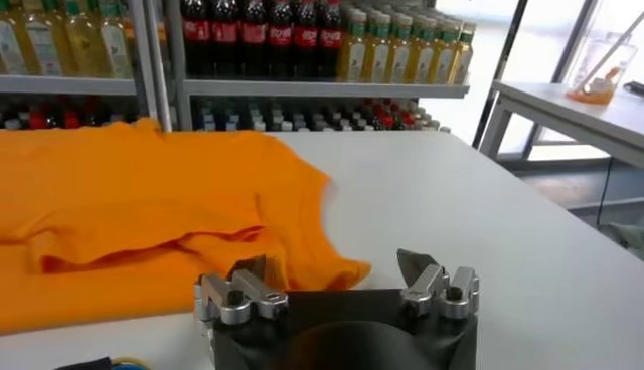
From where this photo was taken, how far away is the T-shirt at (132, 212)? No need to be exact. About 28cm from the camera.
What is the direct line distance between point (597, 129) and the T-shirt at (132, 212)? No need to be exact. That's roughly 86cm.
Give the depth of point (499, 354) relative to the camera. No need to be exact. Approximately 20cm.
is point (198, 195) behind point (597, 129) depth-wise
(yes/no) No
